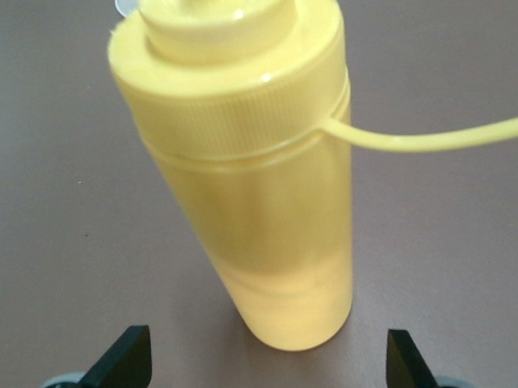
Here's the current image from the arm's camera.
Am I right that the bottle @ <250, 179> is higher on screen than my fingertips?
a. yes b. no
a
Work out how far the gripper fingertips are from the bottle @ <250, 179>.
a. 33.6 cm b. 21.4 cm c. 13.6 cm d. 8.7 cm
d
